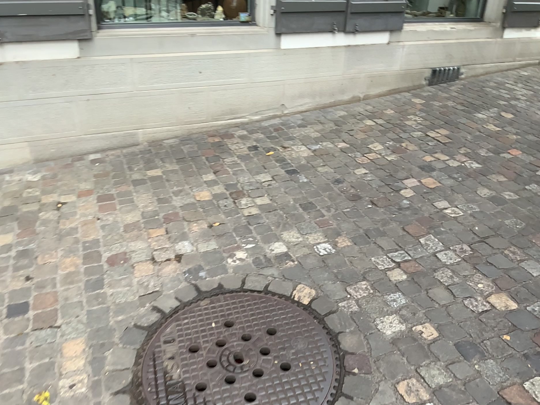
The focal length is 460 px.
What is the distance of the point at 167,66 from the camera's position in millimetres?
3282

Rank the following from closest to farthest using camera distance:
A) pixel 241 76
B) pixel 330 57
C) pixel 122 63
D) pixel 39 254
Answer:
pixel 39 254
pixel 122 63
pixel 241 76
pixel 330 57

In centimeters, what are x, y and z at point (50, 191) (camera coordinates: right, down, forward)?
(-131, -6, 276)

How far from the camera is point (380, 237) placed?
7.72 feet

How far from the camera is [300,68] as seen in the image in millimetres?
3773

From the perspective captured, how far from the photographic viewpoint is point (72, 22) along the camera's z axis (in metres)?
2.85

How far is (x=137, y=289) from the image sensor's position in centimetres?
200

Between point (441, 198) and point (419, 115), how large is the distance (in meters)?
1.36

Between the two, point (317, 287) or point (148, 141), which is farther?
point (148, 141)

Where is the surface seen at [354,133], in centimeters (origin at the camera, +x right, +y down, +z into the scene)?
(64, -53, 353)

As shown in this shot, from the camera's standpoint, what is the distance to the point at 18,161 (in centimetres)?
305

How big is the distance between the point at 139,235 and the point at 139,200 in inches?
14.8

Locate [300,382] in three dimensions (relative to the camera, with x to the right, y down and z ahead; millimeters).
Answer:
(105, 621, 1595)

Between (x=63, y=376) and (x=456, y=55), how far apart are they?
14.2ft

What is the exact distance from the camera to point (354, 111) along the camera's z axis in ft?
12.9

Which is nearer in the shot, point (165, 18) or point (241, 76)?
point (165, 18)

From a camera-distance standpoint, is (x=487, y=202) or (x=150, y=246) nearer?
(x=150, y=246)

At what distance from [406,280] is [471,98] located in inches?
112

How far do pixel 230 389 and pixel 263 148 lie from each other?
2016 mm

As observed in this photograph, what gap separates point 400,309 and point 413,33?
3.05 metres

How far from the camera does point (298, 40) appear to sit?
3599 millimetres

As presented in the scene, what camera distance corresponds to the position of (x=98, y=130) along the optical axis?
3.26 metres

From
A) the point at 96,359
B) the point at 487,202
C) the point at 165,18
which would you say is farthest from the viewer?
the point at 165,18
